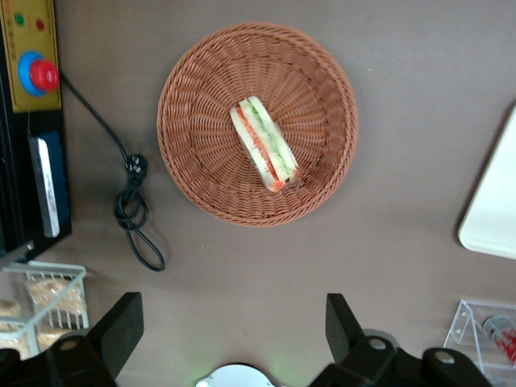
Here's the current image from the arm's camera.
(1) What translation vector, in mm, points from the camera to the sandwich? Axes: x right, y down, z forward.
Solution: (7, -74, 422)
